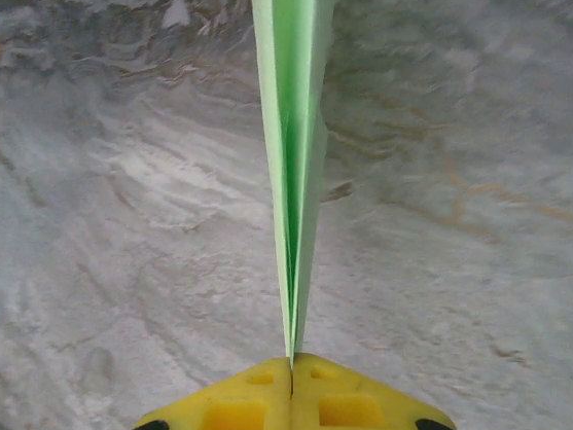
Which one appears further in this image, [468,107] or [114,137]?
[114,137]

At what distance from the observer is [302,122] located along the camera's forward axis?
9.2cm

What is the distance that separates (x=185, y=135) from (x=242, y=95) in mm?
41

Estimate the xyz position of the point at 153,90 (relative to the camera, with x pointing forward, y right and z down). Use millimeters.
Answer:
(240, -79, -74)

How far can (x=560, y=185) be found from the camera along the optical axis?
13.5 cm

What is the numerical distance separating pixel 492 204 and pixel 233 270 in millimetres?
119

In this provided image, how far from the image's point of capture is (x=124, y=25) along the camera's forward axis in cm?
25.9

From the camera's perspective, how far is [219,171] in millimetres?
209

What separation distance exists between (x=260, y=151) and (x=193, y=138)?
46mm

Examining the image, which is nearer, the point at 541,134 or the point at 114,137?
the point at 541,134

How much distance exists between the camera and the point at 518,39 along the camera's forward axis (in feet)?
0.48

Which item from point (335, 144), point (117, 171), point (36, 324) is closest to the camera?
point (335, 144)

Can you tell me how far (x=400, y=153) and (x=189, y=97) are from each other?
12.5cm

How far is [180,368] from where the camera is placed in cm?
21.1

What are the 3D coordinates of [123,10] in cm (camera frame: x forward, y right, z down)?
(26.1, -10.5, -13.2)

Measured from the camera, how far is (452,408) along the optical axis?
14.5cm

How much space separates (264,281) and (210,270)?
34 mm

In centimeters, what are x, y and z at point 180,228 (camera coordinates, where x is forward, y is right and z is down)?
(22.0, -5.8, 0.8)

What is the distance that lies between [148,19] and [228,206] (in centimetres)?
13.6

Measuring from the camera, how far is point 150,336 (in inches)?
8.83

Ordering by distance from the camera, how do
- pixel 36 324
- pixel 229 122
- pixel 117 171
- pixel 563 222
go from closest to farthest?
pixel 563 222 → pixel 229 122 → pixel 117 171 → pixel 36 324

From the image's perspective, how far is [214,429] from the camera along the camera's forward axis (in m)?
0.07

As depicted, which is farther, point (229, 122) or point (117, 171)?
point (117, 171)
